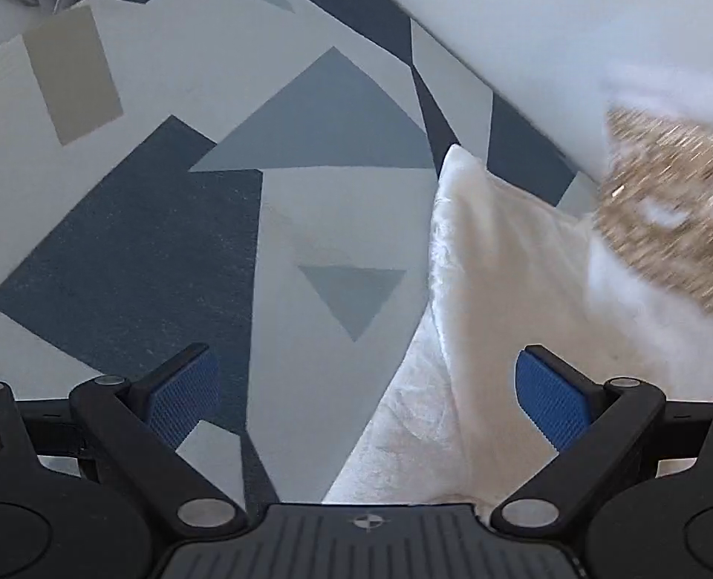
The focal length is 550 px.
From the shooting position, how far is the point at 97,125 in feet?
0.761

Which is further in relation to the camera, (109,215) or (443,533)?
(109,215)

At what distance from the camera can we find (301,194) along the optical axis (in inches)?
11.07

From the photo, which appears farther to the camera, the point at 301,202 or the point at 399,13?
the point at 399,13

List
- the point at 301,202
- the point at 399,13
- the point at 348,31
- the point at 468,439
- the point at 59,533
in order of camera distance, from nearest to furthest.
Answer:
the point at 59,533, the point at 468,439, the point at 301,202, the point at 348,31, the point at 399,13

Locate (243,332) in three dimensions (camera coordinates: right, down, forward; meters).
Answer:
(-0.048, 0.019, 0.232)

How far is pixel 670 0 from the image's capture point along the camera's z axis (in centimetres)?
35.1

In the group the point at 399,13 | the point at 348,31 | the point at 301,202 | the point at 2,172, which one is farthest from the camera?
the point at 399,13

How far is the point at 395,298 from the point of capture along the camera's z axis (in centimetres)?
28.6

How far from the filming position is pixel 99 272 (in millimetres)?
208

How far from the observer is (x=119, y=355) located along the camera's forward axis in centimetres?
19.9

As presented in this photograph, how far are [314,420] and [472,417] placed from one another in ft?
0.251

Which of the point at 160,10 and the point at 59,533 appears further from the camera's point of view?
the point at 160,10

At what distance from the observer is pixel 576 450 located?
7.9cm

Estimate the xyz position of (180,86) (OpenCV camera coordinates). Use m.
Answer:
(-0.095, -0.106, 0.269)

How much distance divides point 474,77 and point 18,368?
40.6 cm

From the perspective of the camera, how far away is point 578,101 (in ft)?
1.459

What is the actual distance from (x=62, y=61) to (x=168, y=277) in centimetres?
12.6

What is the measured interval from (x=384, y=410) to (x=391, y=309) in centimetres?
5.8

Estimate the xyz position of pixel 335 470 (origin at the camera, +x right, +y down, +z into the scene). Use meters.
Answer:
(-0.009, 0.077, 0.228)

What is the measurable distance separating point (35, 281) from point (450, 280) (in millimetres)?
196

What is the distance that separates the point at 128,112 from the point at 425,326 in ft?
0.596

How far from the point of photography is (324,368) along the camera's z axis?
0.245 meters
